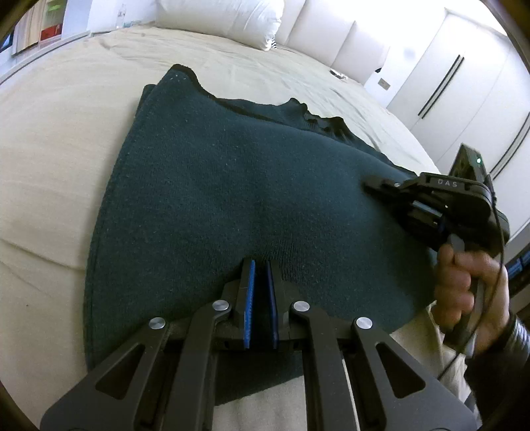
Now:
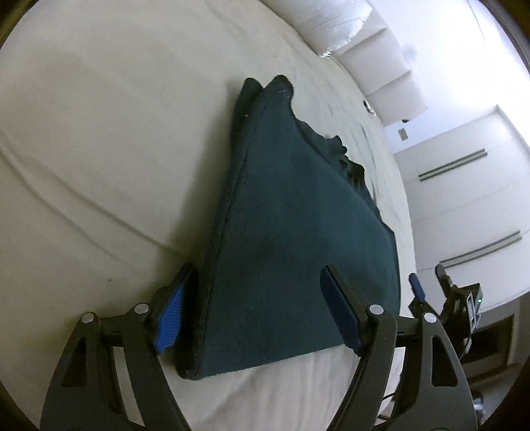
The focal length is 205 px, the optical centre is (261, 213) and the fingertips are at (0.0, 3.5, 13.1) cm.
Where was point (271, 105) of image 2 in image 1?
[165, 95]
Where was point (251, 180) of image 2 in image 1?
[137, 172]
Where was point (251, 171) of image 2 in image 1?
[136, 163]
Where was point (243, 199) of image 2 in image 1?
[123, 194]
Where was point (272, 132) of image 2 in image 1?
[171, 117]
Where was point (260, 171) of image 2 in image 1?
[153, 160]
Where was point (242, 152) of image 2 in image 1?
[123, 150]
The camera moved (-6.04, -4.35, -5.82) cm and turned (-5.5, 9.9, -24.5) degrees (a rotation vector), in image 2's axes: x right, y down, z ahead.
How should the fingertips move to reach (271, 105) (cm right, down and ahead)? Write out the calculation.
Match in image 1: (165, 95)
Lens distortion: too large to triangulate
Estimated depth ≈ 18.3 cm
Right of the camera ≈ 1.0 cm
Down from the camera ≈ -10.8 cm
From the fingertips = (right, down, depth) − fingertips = (1.0, -10.8, 18.3) − (0.0, 3.5, 13.1) = (1.0, -14.3, 5.2) cm
Between the fingers? no
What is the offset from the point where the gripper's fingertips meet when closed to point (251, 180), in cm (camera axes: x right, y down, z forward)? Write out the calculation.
Match in image 1: (137, 172)
Lens distortion: too large to triangulate
Estimated depth ≈ 14.6 cm
Right of the camera = (x − centre x) × depth ÷ focal length = (251 − 261) × 14.6 ÷ 205 = -0.7 cm
Down from the camera = (y − centre y) × depth ÷ focal length = (180 − 213) × 14.6 ÷ 205 = -2.4 cm
From the fingertips = (right, down, depth) − fingertips = (-0.7, -2.4, 14.6) − (0.0, 3.5, 13.1) = (-0.7, -5.9, 1.5) cm
Between the fingers? no
